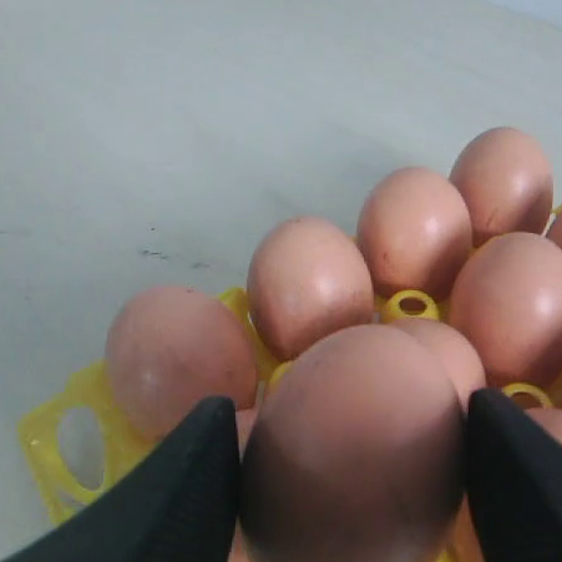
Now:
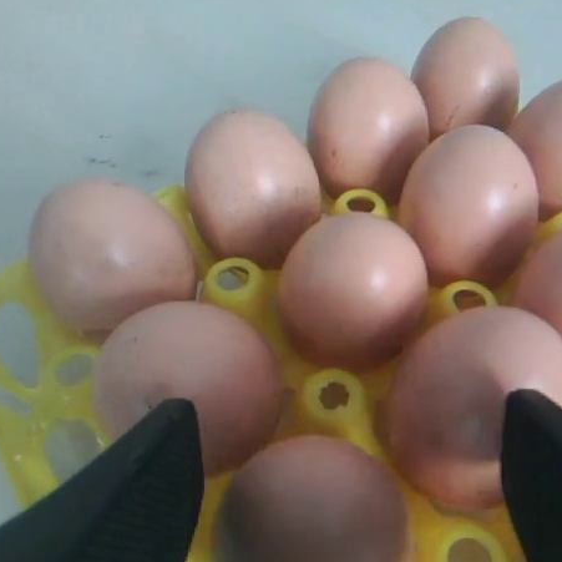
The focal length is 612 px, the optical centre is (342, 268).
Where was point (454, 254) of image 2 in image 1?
[508, 356]
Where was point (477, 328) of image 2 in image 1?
hidden
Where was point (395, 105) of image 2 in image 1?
[442, 211]
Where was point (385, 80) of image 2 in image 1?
[432, 189]
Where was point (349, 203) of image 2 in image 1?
[401, 303]
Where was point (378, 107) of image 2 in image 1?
[427, 214]
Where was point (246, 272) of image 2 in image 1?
hidden
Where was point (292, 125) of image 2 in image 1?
[330, 219]
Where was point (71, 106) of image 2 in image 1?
[122, 203]
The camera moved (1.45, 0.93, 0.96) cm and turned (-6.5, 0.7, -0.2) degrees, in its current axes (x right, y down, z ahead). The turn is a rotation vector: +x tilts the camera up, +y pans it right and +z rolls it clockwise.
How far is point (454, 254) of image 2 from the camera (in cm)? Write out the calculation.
Match in image 1: (508, 356)
Lens distortion: small
Corrected for the turn = (508, 356) rotated by (6.5, -0.7, 0.2) degrees = (498, 286)
Shift in x = 498 − 454 = 44 px
Pixels from centre = 498 − 342 = 156 px
Depth = (focal length × move right − pixels from centre × move ahead) / shift = (612 × 1.45 − 156 × 0.96) / 44 = (887.4 − 149.76) / 44 = 737.64 / 44 = 16.8 cm
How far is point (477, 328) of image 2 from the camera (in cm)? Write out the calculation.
Match in image 1: hidden, so can't triangulate
Estimated depth ≈ 13.6 cm
